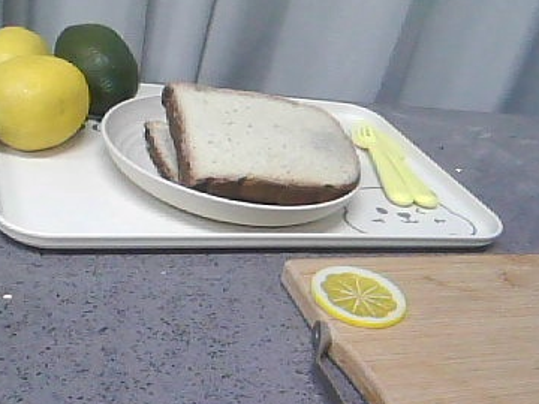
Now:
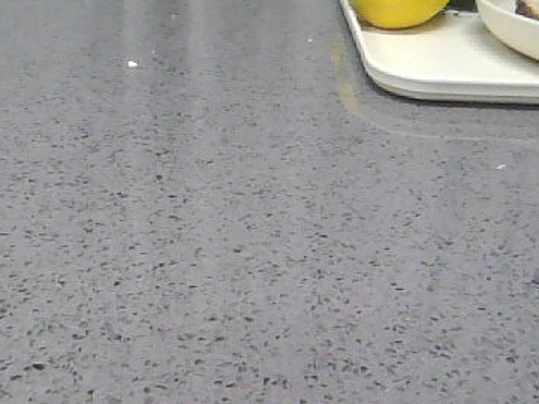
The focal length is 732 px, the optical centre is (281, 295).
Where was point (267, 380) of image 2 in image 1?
out of view
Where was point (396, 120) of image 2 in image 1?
[17, 276]
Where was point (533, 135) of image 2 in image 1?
[139, 286]
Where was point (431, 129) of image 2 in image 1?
[50, 286]
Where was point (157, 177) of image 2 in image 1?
out of view
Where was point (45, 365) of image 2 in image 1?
out of view
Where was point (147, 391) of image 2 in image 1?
out of view
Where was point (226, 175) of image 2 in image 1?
out of view
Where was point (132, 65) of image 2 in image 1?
out of view
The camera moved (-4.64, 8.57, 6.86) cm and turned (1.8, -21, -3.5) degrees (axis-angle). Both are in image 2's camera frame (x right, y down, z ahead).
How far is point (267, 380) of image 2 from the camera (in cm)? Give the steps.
Match in image 1: out of view, so can't triangulate
Depth by eye ~ 20.0 cm
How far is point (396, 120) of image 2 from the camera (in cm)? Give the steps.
Match in image 1: (17, 276)
Lens distortion: small
Corrected for the turn = (17, 276) rotated by (-1.8, 21, 3.5) degrees = (297, 293)
Disparity in y = 293 - 120 = 173 px
Pixels from centre = 293 - 295 = -2 px
Depth = (focal length * move down - pixels from centre * move ahead) / disparity = (732 * 8.57 - (-2) * 6.86) / 173 = (6273.24 - (-13.72)) / 173 = 6286.96 / 173 = 36.3 cm
